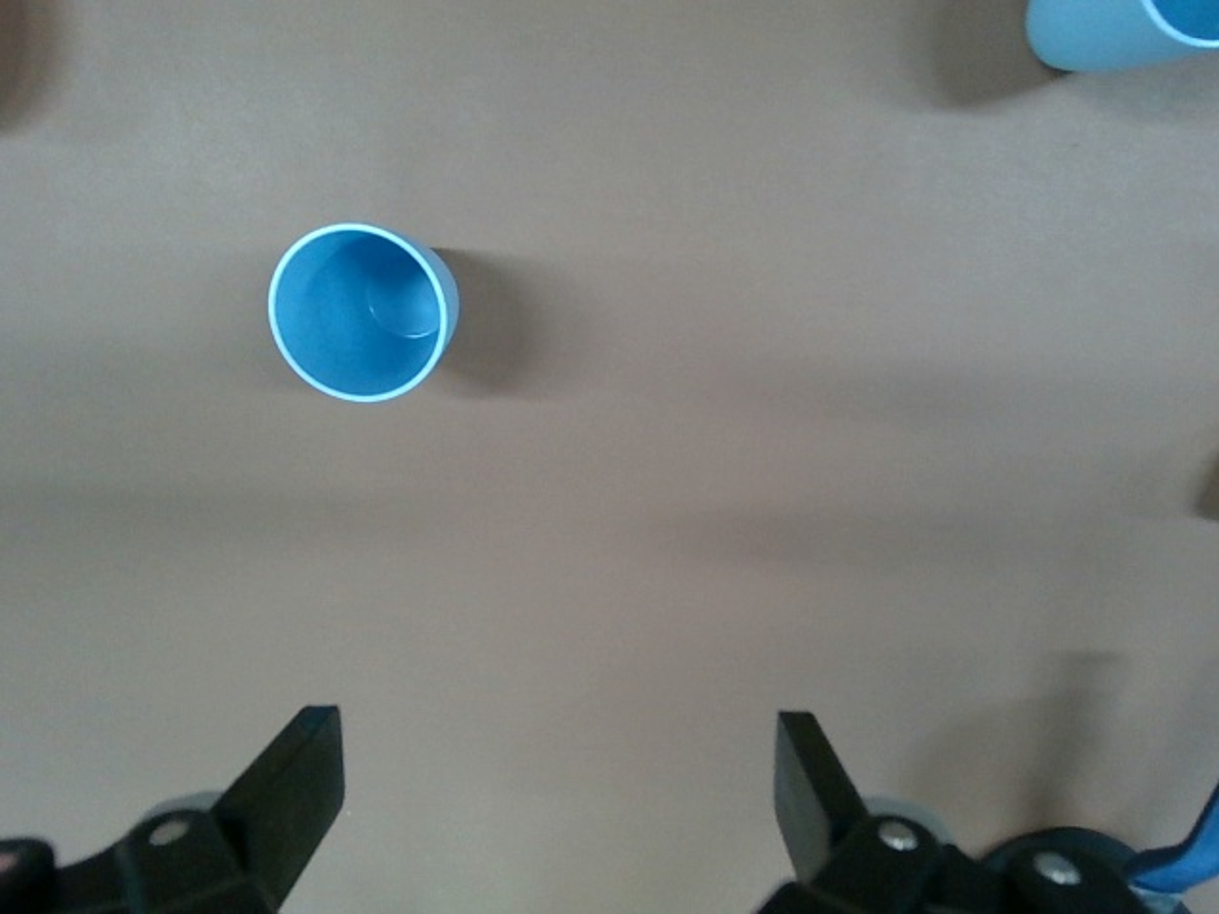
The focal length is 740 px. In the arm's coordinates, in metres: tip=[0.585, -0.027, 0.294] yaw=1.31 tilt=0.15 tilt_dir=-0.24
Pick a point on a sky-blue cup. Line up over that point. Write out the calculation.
Sky-blue cup: at (362, 303)
Where the gripper would land: (590, 427)
Offset right in the picture ≈ -0.127 m
Offset up in the picture ≈ 0.078 m
Picture right, in the arm's axes = (cos(yaw), sin(yaw)) = (cos(1.31), sin(1.31)) = (0.258, 0.966)
Picture up, in the arm's axes = (-sin(yaw), cos(yaw)) = (-0.966, 0.258)
Move = offset right · picture right + offset up · picture up = -0.127 · (0.258, 0.966) + 0.078 · (-0.966, 0.258) = (-0.108, -0.103) m
Goal = tip + move = (0.585, -0.027) + (-0.108, -0.103) = (0.477, -0.130) m
Distance to move = √((-0.108)² + (-0.103)²) = 0.149 m
Already lined up (within 0.02 m)? 0.149 ≥ 0.02, so no
